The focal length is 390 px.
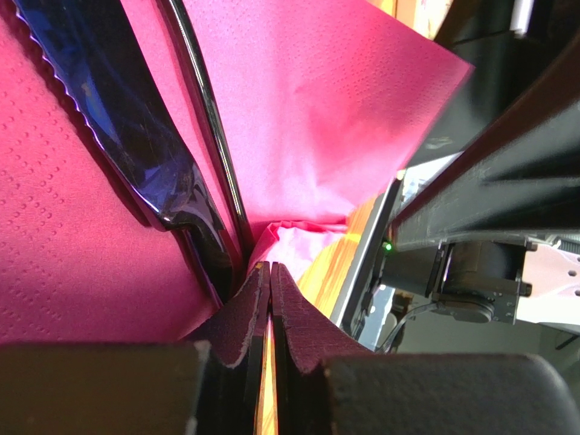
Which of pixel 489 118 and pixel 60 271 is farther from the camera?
pixel 489 118

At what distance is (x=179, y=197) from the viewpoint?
0.095m

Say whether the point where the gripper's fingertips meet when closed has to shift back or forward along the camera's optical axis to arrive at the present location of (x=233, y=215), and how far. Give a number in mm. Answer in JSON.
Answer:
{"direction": "back", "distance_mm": 22}

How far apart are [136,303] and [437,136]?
14.9cm

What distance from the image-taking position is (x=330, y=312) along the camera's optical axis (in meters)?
0.348

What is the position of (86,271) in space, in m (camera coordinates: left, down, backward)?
(0.042, 0.011, -0.079)

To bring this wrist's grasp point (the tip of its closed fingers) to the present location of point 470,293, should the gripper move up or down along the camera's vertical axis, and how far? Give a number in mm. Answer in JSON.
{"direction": "down", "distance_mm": 54}

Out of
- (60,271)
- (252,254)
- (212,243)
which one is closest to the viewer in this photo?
(60,271)

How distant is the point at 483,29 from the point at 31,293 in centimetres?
17.8

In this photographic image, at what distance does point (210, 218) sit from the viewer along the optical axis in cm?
11.1

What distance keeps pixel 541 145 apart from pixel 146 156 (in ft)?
0.398

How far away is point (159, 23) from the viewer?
0.080m

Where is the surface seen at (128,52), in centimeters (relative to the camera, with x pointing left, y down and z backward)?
(3.0, -3.1, -7.2)

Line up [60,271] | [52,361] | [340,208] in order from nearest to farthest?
[52,361] → [60,271] → [340,208]

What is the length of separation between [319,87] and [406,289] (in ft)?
1.140

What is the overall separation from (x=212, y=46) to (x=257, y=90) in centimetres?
2.3

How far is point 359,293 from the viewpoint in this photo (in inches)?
15.86

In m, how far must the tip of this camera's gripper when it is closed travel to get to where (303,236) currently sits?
0.027

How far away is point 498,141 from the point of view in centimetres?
13.1

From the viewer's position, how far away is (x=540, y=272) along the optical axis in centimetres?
36.2

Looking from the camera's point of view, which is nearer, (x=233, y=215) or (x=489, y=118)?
(x=233, y=215)

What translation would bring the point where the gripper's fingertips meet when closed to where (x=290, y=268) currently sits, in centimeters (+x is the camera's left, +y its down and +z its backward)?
(-0.8, 0.2, -2.7)

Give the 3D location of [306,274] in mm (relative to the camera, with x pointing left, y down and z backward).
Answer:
(-10, 34, -234)

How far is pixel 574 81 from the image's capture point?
11.9cm

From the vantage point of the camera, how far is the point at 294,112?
0.435 feet

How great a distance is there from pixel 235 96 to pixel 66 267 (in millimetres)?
63

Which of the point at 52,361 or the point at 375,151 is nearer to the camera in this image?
the point at 52,361
